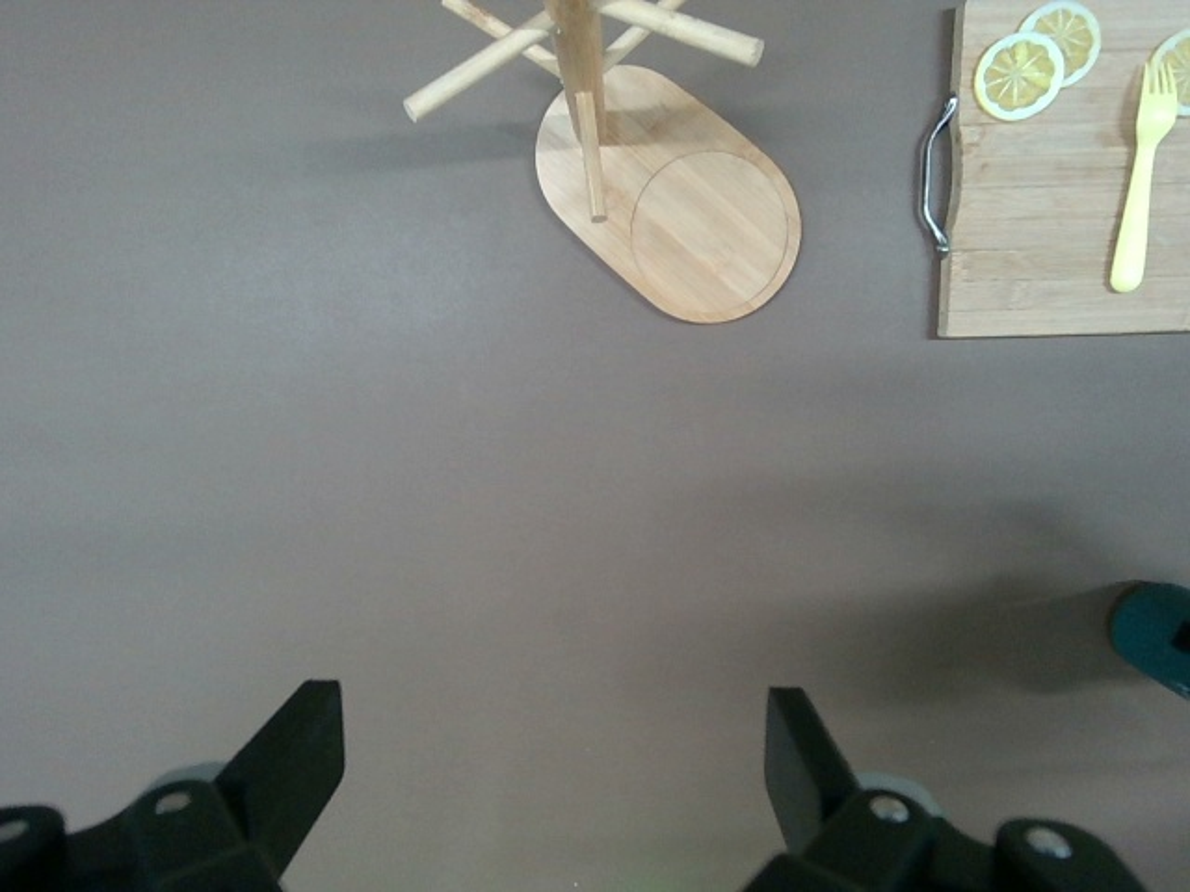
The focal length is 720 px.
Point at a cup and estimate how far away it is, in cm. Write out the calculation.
Location: (1155, 638)
Endpoints: (1148, 582), (1148, 677)
Span in pixels = 677 - 582 = 95 px
Actual span ~ 7.8 cm
Distance = focal length * actual span / span in pixels = 720 * 7.8 / 95 = 59.1 cm
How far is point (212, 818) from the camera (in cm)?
10.1
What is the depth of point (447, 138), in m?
0.545
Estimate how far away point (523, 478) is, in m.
0.592
